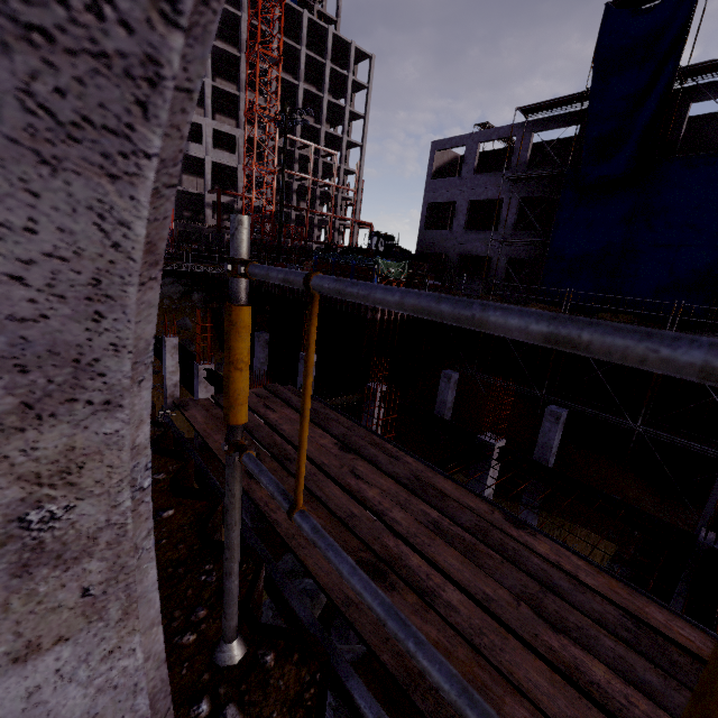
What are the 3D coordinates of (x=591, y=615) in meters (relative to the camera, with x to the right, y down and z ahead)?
(1.10, 1.21, 1.69)

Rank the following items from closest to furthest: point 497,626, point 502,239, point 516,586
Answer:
point 497,626 → point 516,586 → point 502,239

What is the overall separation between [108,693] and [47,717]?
78 mm

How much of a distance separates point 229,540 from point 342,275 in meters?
20.6

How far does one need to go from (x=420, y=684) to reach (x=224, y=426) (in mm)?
2364

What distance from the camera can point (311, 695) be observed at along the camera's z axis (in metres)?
1.17

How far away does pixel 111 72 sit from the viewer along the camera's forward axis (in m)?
0.24

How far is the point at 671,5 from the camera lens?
16.9 metres

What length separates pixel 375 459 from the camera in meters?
2.82

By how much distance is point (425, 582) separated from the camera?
1.76 metres

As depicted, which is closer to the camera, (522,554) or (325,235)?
(522,554)

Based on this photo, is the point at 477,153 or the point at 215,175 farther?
the point at 215,175

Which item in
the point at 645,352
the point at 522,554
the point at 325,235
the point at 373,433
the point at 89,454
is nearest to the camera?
the point at 645,352

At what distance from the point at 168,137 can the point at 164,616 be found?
5.39ft

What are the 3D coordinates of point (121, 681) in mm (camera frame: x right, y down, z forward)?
(-407, 553, 616)

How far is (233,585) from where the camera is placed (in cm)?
116

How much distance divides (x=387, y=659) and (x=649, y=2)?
30021 mm

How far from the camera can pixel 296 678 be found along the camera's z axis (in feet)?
3.97

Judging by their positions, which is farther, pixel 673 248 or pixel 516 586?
pixel 673 248

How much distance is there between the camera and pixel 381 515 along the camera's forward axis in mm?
2193

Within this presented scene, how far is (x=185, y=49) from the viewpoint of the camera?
29cm

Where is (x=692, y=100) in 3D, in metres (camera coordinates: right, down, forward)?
(16.69, -12.93, 17.95)

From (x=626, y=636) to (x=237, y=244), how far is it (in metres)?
2.26
